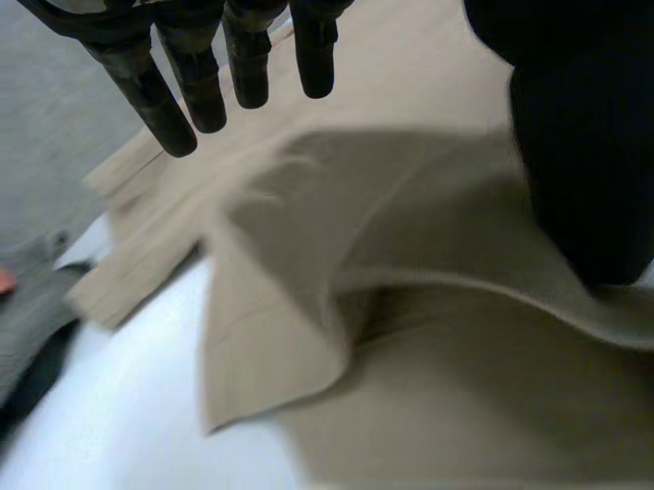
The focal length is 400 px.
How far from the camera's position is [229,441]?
0.177m

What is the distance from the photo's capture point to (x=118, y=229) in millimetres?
405

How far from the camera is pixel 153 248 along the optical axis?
31.7cm

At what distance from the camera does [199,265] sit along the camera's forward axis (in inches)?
11.59

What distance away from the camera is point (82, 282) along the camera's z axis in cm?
32.8

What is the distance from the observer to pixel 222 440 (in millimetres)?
180

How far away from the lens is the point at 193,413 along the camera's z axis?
0.665 feet

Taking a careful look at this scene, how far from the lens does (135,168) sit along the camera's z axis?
435 millimetres
